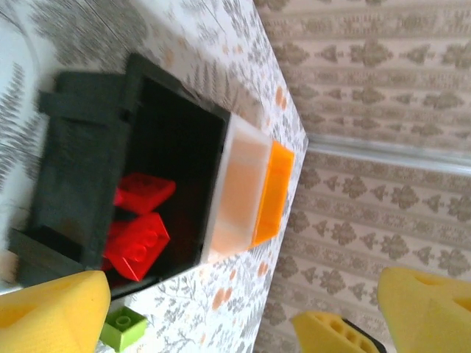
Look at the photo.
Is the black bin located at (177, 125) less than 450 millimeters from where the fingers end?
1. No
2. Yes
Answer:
2
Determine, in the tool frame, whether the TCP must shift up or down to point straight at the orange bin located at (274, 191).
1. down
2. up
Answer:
1
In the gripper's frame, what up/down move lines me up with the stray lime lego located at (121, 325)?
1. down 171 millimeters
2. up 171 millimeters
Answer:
1
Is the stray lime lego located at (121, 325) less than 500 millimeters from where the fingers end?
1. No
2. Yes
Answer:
2
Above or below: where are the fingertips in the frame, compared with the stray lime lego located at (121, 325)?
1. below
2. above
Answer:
2
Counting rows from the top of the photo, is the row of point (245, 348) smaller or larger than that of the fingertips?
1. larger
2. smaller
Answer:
1
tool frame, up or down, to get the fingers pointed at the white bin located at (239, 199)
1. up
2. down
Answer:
2
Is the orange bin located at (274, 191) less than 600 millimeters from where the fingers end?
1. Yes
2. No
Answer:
1
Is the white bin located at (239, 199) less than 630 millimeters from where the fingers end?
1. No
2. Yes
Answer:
2
